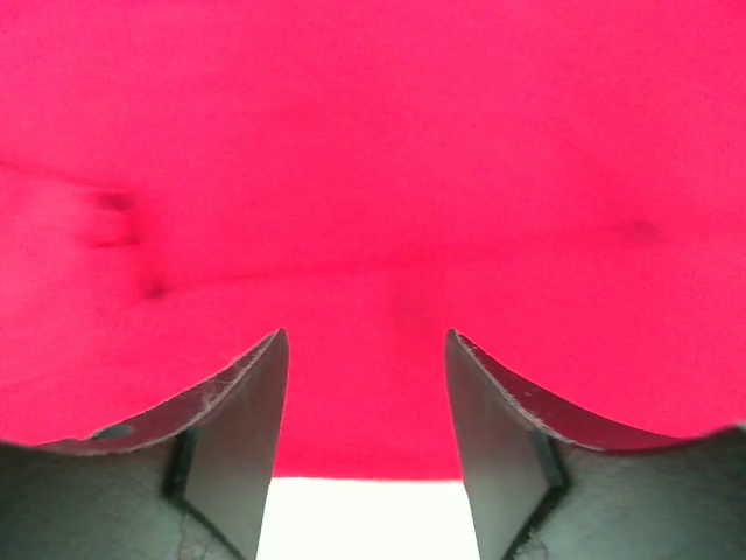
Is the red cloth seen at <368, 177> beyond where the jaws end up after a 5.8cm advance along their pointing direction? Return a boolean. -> true
